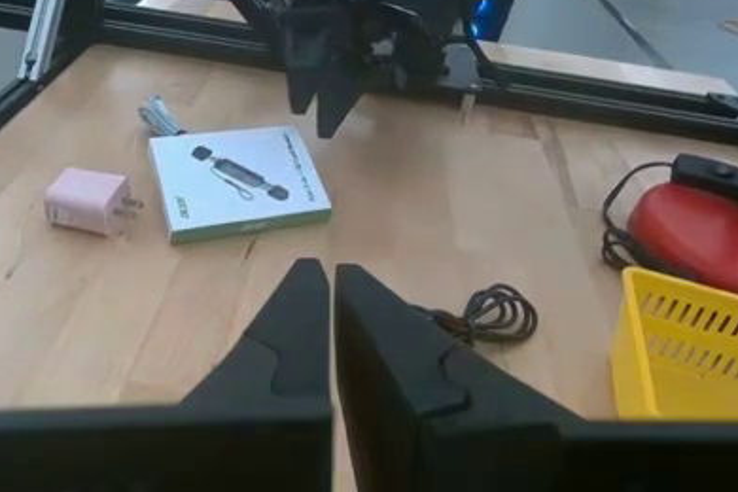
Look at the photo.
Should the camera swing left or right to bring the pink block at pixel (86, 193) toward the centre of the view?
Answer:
Left
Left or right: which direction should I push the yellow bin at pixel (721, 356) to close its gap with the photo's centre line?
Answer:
Left
